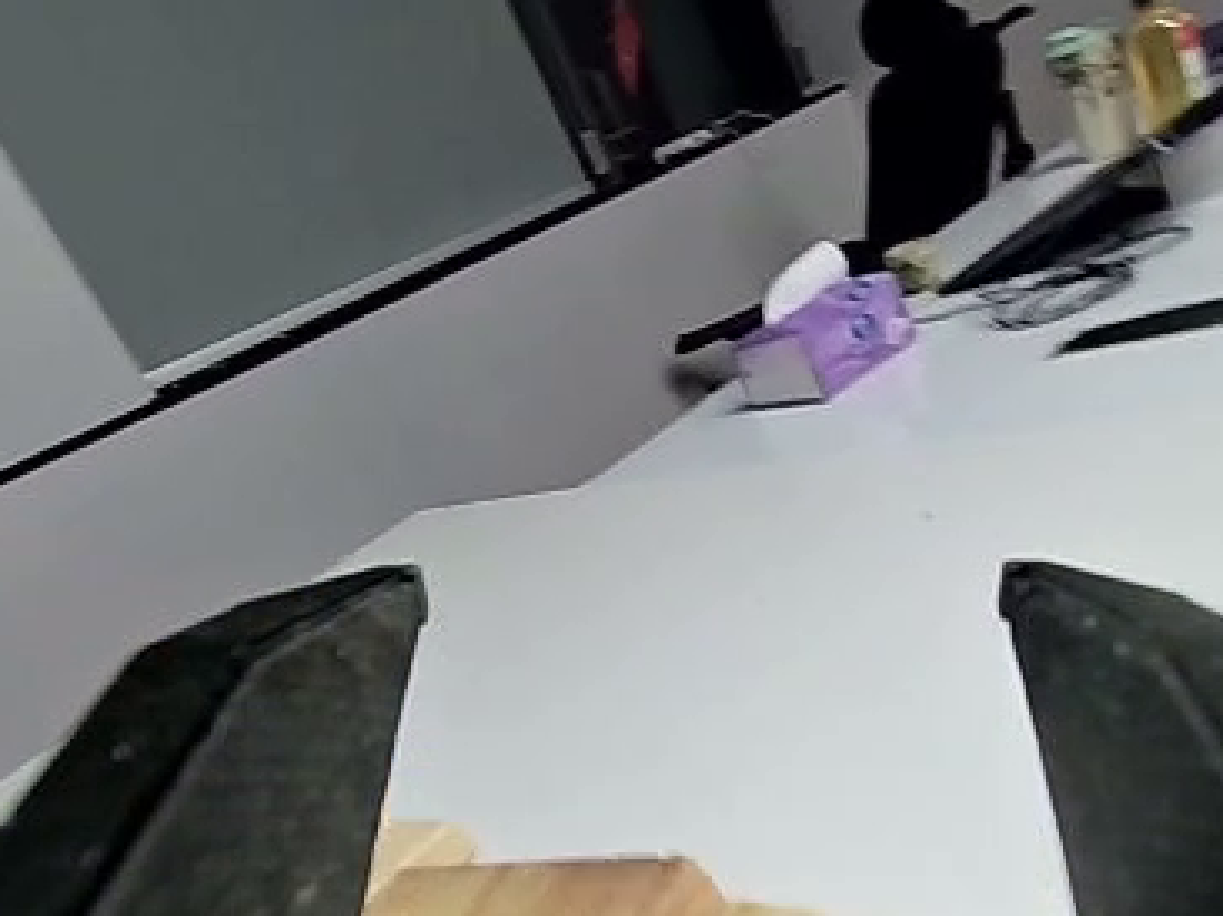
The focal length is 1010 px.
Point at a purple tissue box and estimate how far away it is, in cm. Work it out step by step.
Location: (850, 325)
Edges: (747, 392), (903, 301)
Apparent size = √((903 - 747)² + (392 - 301)²) = 181 px
Physical size ≈ 14.1 cm
Depth = focal length × physical size / apparent size = 1010 × 14.1 / 181 = 78.7 cm
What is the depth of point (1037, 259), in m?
0.841
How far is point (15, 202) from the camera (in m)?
1.288
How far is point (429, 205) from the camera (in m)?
1.729
